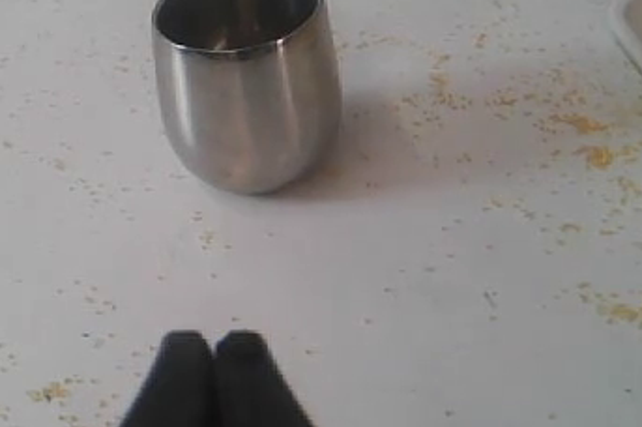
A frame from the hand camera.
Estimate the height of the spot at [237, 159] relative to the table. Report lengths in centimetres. Its height is 2.6cm.
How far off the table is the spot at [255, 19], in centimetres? Its height is 5.0cm.
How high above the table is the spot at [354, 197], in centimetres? Its height is 0.0cm.
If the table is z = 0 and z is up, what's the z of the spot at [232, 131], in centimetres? It's 4.0cm up.
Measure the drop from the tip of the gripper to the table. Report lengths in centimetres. The drop is 14.4cm.
